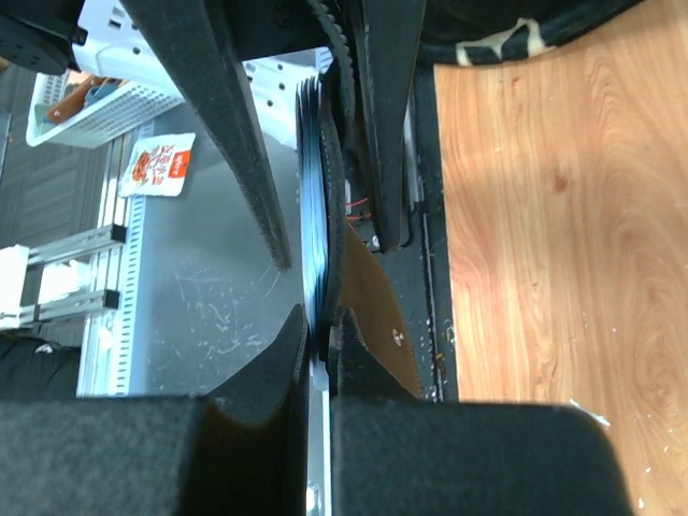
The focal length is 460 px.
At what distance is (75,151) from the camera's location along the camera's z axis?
259.4 cm

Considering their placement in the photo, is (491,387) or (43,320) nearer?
(491,387)

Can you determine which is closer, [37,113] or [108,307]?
[108,307]

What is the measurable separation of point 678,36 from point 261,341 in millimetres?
533

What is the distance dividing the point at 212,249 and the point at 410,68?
1.870 feet

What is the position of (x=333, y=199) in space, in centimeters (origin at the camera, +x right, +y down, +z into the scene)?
(-0.3, -1.5, 12.1)

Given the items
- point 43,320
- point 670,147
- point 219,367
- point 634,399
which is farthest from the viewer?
point 43,320

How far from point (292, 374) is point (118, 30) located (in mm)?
362

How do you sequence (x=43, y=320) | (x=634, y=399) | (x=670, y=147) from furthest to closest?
(x=43, y=320) > (x=670, y=147) > (x=634, y=399)

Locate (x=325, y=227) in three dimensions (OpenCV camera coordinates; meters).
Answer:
(-0.005, -0.008, 0.118)

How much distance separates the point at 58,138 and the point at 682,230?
89.5 cm

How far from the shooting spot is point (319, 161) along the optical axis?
0.412 ft

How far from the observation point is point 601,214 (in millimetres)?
416

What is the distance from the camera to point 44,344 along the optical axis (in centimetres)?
85.0

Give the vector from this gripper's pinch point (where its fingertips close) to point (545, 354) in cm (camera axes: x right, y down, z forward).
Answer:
(18.6, 6.7, 26.3)

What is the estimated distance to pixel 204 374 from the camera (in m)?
0.602

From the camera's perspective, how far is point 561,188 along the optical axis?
1.439 ft

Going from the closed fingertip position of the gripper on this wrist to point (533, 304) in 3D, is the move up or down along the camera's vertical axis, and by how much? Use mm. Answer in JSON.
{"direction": "down", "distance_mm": 25}

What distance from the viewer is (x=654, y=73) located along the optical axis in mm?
421

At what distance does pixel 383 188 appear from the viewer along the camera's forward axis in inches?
5.47

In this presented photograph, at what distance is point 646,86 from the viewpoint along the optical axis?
42.2cm

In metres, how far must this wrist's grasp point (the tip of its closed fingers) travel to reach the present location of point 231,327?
0.476

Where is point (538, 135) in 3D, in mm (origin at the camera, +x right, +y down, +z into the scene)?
(196, -123, 463)

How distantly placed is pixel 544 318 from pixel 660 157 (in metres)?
0.174

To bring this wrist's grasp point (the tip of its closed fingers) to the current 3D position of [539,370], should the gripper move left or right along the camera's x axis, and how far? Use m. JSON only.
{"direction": "right", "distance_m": 0.180}

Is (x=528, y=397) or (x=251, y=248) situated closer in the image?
(x=528, y=397)

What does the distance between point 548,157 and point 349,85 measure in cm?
37.4
